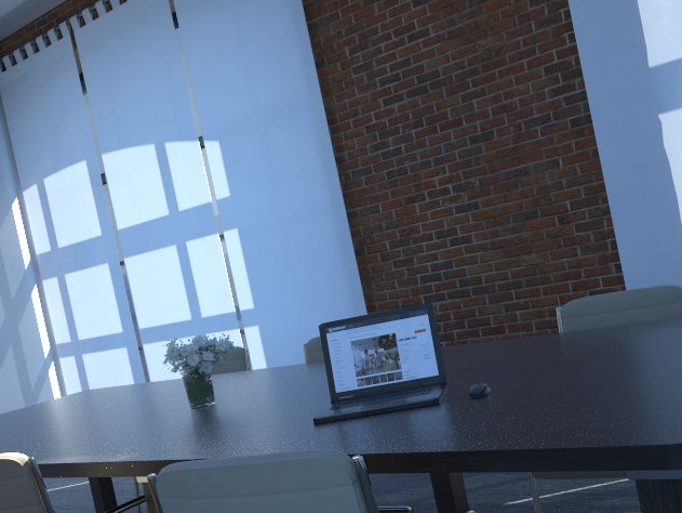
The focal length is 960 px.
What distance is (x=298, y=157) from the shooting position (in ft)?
22.3

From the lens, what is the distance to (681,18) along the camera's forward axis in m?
5.10

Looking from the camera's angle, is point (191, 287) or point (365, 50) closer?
point (365, 50)

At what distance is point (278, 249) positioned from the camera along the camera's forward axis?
23.1 feet

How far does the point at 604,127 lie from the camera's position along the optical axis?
5415mm

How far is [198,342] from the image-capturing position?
390cm

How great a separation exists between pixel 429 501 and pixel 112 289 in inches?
171

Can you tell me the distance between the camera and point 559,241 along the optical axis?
5.75m

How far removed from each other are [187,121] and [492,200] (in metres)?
2.67

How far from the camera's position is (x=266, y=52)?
686 centimetres

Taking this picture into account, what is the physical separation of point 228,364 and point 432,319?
2.64m

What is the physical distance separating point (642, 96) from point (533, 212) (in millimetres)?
926

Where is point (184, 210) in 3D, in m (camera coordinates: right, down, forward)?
(-1.25, -0.37, 7.60)

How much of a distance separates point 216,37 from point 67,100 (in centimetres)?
192

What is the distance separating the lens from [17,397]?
8.65 m

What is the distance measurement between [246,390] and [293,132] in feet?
9.77

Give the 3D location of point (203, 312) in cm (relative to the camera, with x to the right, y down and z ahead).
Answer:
(-110, 45, 761)

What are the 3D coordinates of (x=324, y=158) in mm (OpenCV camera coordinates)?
(-115, -672, 6653)

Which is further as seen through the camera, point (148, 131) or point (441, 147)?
point (148, 131)

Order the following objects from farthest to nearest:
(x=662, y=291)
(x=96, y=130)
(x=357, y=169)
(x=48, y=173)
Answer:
(x=48, y=173) > (x=96, y=130) > (x=357, y=169) > (x=662, y=291)

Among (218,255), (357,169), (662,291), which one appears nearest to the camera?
(662,291)

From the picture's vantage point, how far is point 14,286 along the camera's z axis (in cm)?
883

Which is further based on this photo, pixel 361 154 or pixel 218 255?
pixel 218 255
